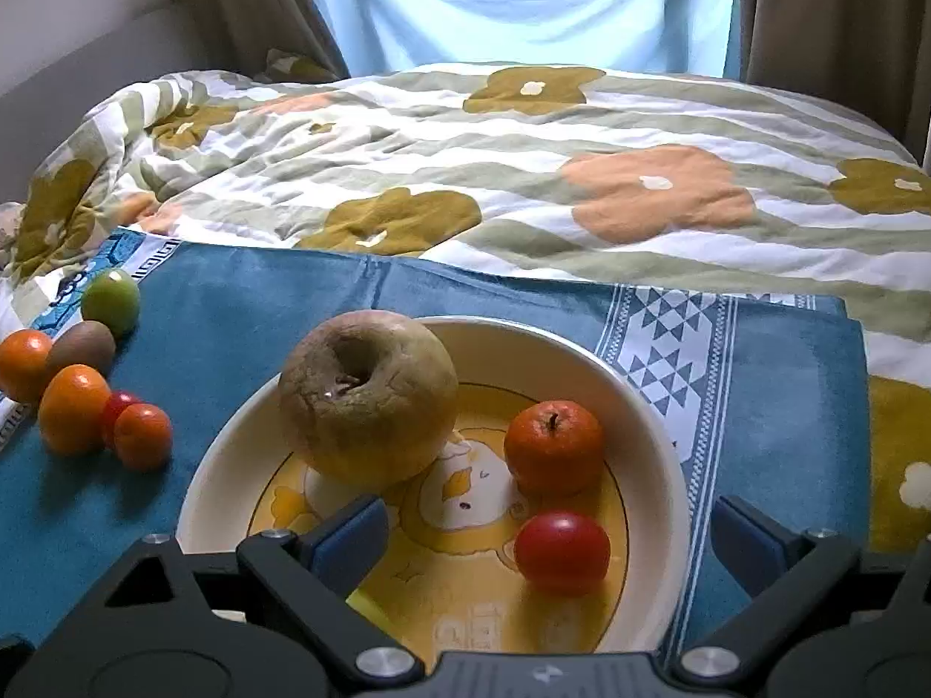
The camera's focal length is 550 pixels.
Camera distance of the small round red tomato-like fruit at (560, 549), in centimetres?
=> Around 18.3 cm.
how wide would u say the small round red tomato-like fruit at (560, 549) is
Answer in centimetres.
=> Around 3.4 cm.
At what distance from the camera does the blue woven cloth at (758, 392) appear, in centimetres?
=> Around 25.5 cm.
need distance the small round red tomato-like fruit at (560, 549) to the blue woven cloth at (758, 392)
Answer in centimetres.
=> Around 13.2 cm.
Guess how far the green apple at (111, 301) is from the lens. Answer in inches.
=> Around 12.3 in.
